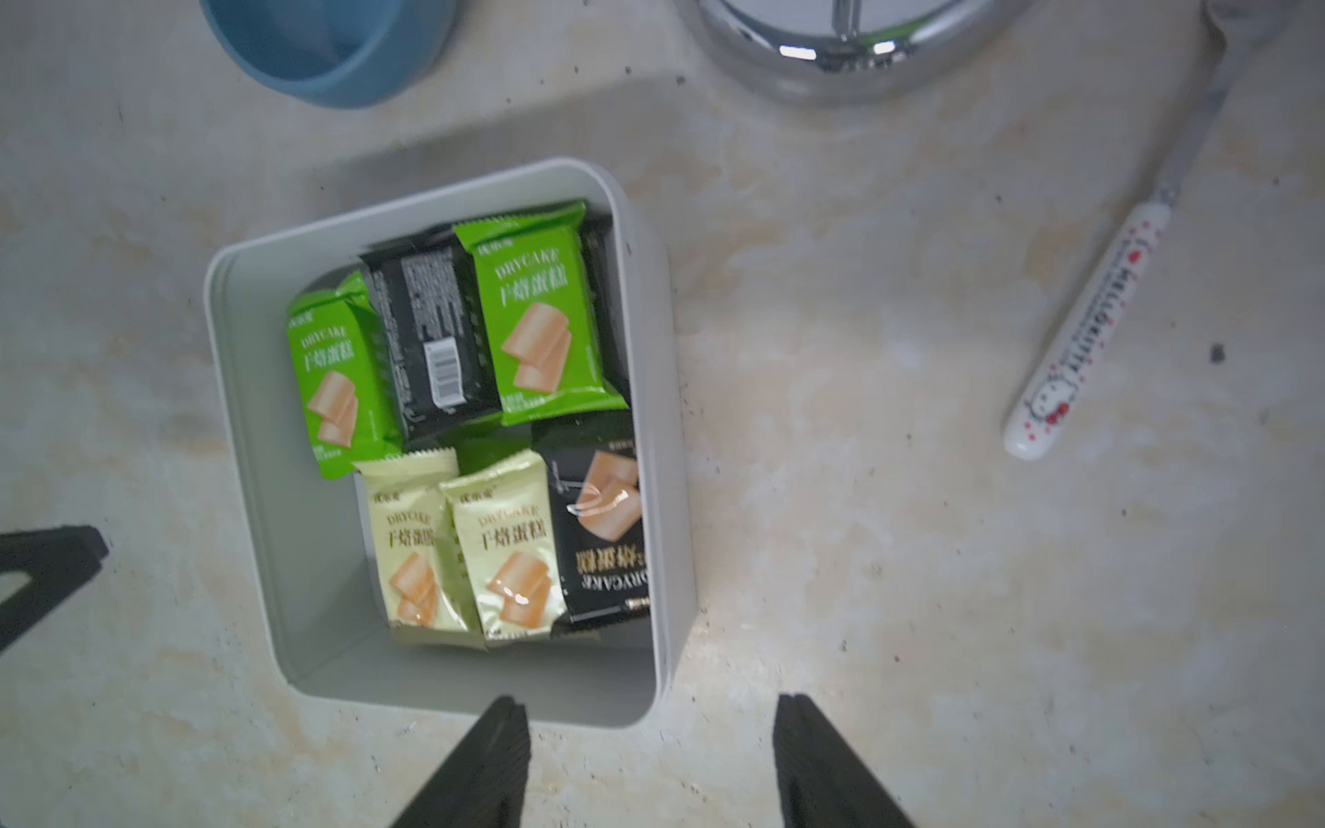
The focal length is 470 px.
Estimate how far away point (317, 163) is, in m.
0.242
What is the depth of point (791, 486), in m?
0.195
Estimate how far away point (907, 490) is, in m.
0.183
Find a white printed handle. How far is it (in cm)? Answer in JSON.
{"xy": [1076, 344], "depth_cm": 15.4}
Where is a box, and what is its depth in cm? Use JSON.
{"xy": [245, 403], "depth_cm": 19.7}
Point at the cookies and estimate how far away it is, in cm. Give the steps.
Pixel: (533, 323)
Endpoints: (486, 327), (592, 305)
Size in pixels = √((592 − 486)² + (327 − 305)²) = 108 px
Physical size ≈ 4.3 cm
Distance from the camera = focal length × physical size / size in pixels = 470 × 4.3 / 108 = 18.7 cm
